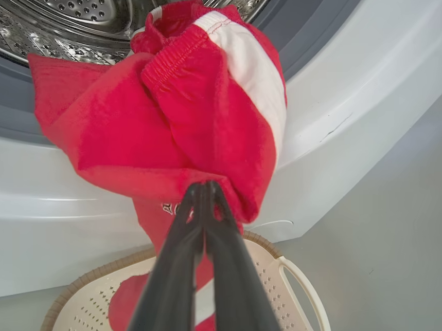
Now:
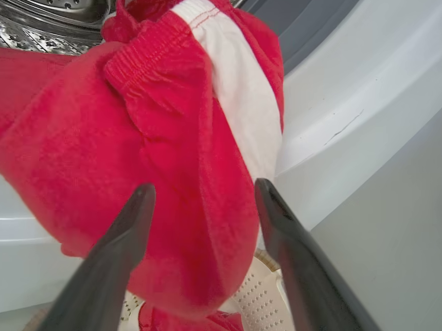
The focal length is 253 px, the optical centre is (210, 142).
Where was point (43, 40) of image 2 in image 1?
[72, 49]
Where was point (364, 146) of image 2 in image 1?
[358, 144]
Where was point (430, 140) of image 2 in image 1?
[440, 146]
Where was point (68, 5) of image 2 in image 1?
[94, 18]
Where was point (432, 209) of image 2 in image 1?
[438, 213]
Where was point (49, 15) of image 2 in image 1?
[78, 27]
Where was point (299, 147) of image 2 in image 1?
[297, 143]
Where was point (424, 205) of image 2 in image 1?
[430, 208]
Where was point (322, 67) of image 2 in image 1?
[314, 73]
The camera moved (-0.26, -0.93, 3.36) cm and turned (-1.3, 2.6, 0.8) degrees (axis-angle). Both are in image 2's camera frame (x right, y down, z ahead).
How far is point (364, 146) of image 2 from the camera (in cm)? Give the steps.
In image 1: (358, 144)
Lens distortion: small
With the camera's turn undone = (358, 144) rotated by (1.3, -2.6, -0.8) degrees = (343, 136)
Disparity in x = 343 - 364 = -21 px
Pixels from centre = 343 - 210 = 133 px
Depth = (focal length × move right - pixels from centre × move ahead) / disparity = (253 × (-0.26) - 133 × 3.36) / (-21) = (-65.78 - 446.88) / (-21) = -512.66 / (-21) = 24.4 cm
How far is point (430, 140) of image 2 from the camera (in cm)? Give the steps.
In image 1: (440, 146)
Lens distortion: too large to triangulate
Depth ≈ 73.3 cm
